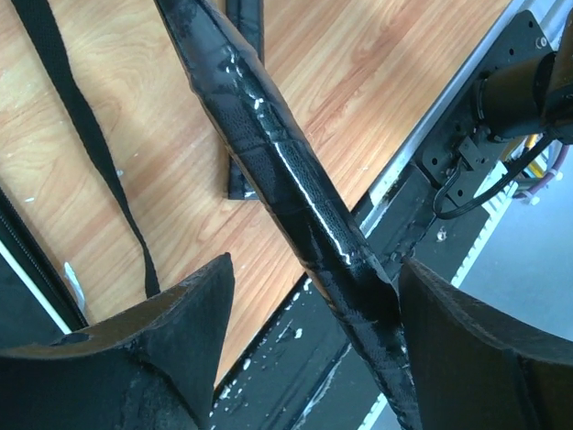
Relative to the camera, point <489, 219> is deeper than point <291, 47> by 80 mm.
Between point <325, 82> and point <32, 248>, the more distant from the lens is point <325, 82>.
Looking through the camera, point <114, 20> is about 240 mm away.
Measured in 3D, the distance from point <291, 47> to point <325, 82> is 35 mm.
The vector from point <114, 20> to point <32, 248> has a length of 137 mm.
